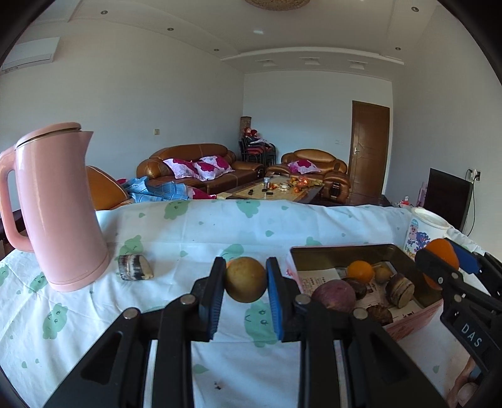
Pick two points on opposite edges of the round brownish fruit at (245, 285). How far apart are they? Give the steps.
Real size ≈ 2.8 cm
Edges: (245, 256), (245, 303)
Size in the image = 303 − 256 = 47 px
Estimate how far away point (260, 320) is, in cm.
18.9
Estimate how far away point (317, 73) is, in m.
3.304
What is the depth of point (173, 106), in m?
2.599
